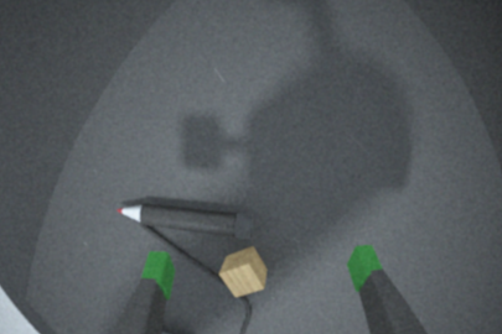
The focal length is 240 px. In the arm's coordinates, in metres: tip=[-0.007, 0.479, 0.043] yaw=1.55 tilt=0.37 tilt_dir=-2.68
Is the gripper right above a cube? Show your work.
Cube: pixel (243, 272)
Going straight down, the gripper lands at: (272, 204)
Error right in the picture ~ -0.019 m
Error up in the picture ~ -0.046 m
Picture right, in the arm's axes = (cos(yaw), sin(yaw)) = (cos(1.55), sin(1.55)) = (0.021, 1.000)
Picture up, in the arm's axes = (-sin(yaw), cos(yaw)) = (-1.000, 0.021)
Move = error right * picture right + error up * picture up = -0.019 * (0.021, 1.000) + (-0.046) * (-1.000, 0.021) = (0.046, -0.020) m
Goal = tip + move = (-0.007, 0.479) + (0.046, -0.020) = (0.039, 0.459) m
Length of the move = sqrt(0.046**2 + (-0.020)**2) = 0.050 m
Lined up (within 0.02 m)? 0.050 >= 0.02, so no
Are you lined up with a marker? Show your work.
Marker: pixel (192, 219)
Going straight down, the gripper lands at: (272, 204)
Error right in the picture ~ -0.060 m
Error up in the picture ~ -0.008 m
Picture right, in the arm's axes = (cos(yaw), sin(yaw)) = (cos(1.55), sin(1.55)) = (0.021, 1.000)
Picture up, in the arm's axes = (-sin(yaw), cos(yaw)) = (-1.000, 0.021)
Move = error right * picture right + error up * picture up = -0.060 * (0.021, 1.000) + (-0.008) * (-1.000, 0.021) = (0.007, -0.060) m
Goal = tip + move = (-0.007, 0.479) + (0.007, -0.060) = (0.000, 0.419) m
Length of the move = sqrt(0.007**2 + (-0.060)**2) = 0.060 m
Lined up (within 0.02 m)? 0.060 >= 0.02, so no
